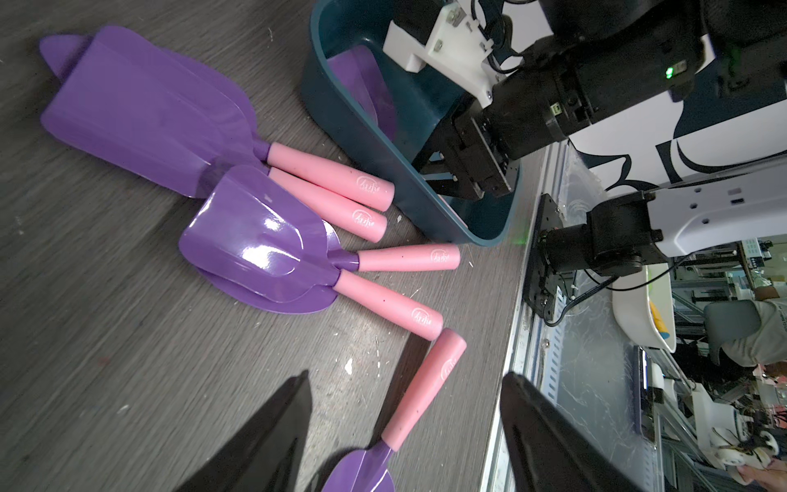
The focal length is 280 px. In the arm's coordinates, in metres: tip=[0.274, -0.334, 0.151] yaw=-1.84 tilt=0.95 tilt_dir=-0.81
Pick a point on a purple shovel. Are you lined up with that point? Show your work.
Purple shovel: pixel (359, 474)
Where the gripper would land if lowered straight down: (291, 358)
Error right in the picture: about 0.058 m
Error up in the picture: about -0.079 m
Picture right, in the arm's axes = (cos(yaw), sin(yaw)) = (cos(-1.84), sin(-1.84)) = (-0.266, -0.964)
Picture up, in the arm's axes = (-sin(yaw), cos(yaw)) = (0.964, -0.266)
Move = error right * picture right + error up * picture up = 0.058 * (-0.266, -0.964) + (-0.079) * (0.964, -0.266) = (-0.092, -0.035) m
Goal = tip + move = (0.274, -0.334) + (-0.092, -0.035) = (0.182, -0.369) m
Length of the move = sqrt((-0.092)^2 + (-0.035)^2) = 0.098 m
Lined up (within 0.02 m)? 0.098 >= 0.02, so no
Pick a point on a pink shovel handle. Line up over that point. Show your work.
Pink shovel handle: pixel (449, 347)
Where the gripper would land if lowered straight down: (291, 358)
Error right in the picture: about 0.127 m
Error up in the picture: about 0.004 m
Picture right, in the arm's axes = (cos(yaw), sin(yaw)) = (cos(-1.84), sin(-1.84)) = (-0.266, -0.964)
Picture up, in the arm's axes = (-sin(yaw), cos(yaw)) = (0.964, -0.266)
Move = error right * picture right + error up * picture up = 0.127 * (-0.266, -0.964) + 0.004 * (0.964, -0.266) = (-0.030, -0.123) m
Goal = tip + move = (0.274, -0.334) + (-0.030, -0.123) = (0.244, -0.457) m
Length of the move = sqrt((-0.030)^2 + (-0.123)^2) = 0.127 m
Lined up before moving (within 0.02 m)? 0.127 >= 0.02, so no
